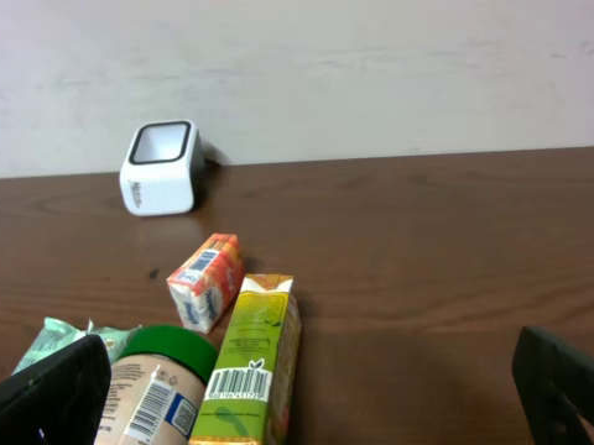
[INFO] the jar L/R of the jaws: Left.
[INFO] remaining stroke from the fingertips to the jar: 98 mm.
